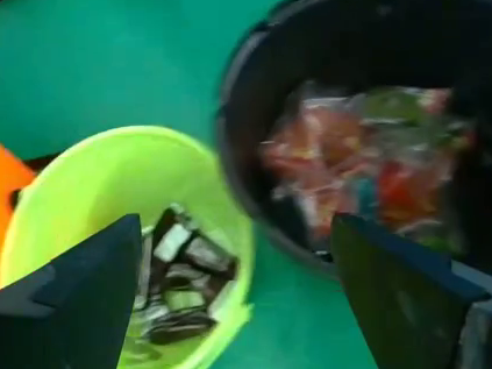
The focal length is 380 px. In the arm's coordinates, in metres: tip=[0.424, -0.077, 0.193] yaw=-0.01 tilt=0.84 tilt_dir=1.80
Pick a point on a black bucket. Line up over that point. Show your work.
Black bucket: pixel (415, 26)
Going straight down, the gripper lands at: (288, 300)
Gap right in the picture: about 0.097 m
Gap up in the picture: about 0.145 m
Picture right, in the arm's axes = (cos(yaw), sin(yaw)) = (cos(-0.01), sin(-0.01)) = (1.000, -0.010)
Picture up, in the arm's axes = (-sin(yaw), cos(yaw)) = (0.010, 1.000)
Move = gap right * picture right + gap up * picture up = 0.097 * (1.000, -0.010) + 0.145 * (0.010, 1.000) = (0.098, 0.144) m
New position = tip + move = (0.424, -0.077) + (0.098, 0.144) = (0.522, 0.067) m
Length of the move = sqrt(0.098^2 + 0.144^2) = 0.174 m
Lined up before the move (within 0.02 m)? 0.174 >= 0.02, so no
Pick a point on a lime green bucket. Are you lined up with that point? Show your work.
Lime green bucket: pixel (136, 169)
Going straight down, the gripper lands at: (288, 300)
Gap right in the picture: about -0.092 m
Gap up in the picture: about 0.082 m
Picture right, in the arm's axes = (cos(yaw), sin(yaw)) = (cos(-0.01), sin(-0.01)) = (1.000, -0.010)
Picture up, in the arm's axes = (-sin(yaw), cos(yaw)) = (0.010, 1.000)
Move = gap right * picture right + gap up * picture up = -0.092 * (1.000, -0.010) + 0.082 * (0.010, 1.000) = (-0.091, 0.083) m
New position = tip + move = (0.424, -0.077) + (-0.091, 0.083) = (0.333, 0.006) m
Length of the move = sqrt((-0.091)^2 + 0.083^2) = 0.123 m
Lined up (within 0.02 m)? 0.123 >= 0.02, so no
